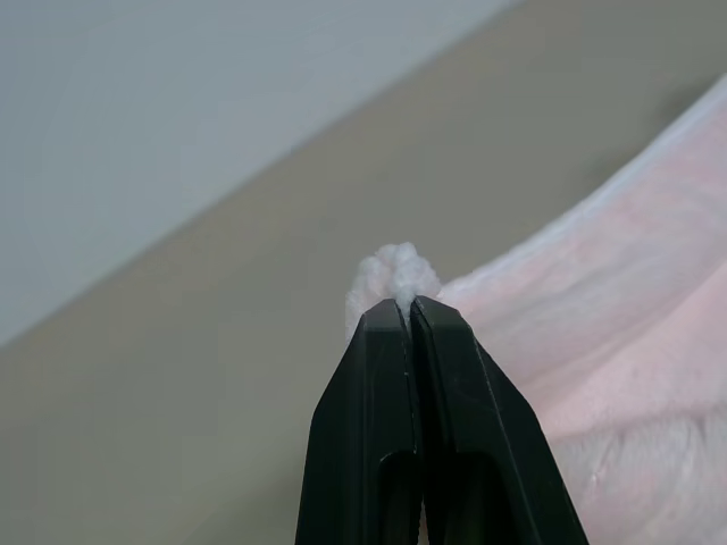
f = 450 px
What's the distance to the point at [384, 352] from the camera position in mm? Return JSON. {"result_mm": 73}
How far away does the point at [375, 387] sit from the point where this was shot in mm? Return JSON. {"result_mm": 67}
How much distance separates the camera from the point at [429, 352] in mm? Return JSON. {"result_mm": 72}
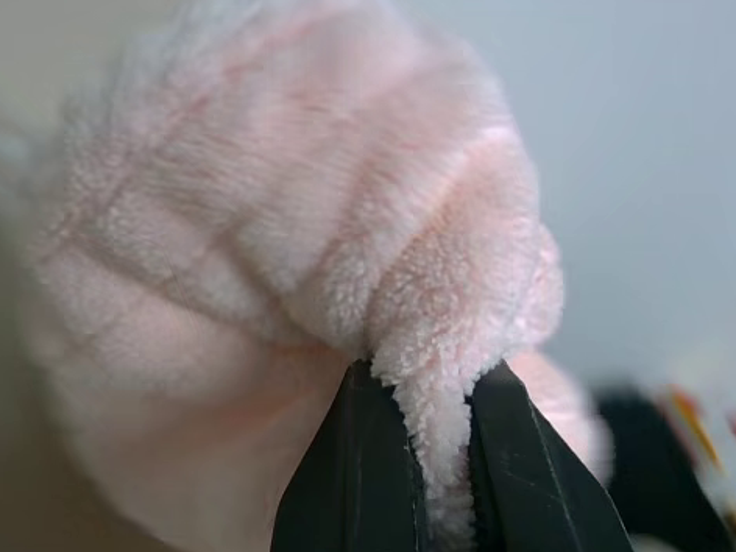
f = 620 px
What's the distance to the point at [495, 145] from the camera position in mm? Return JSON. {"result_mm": 90}
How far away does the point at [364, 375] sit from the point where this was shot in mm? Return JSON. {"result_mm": 75}
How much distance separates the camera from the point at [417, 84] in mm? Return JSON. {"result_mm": 94}
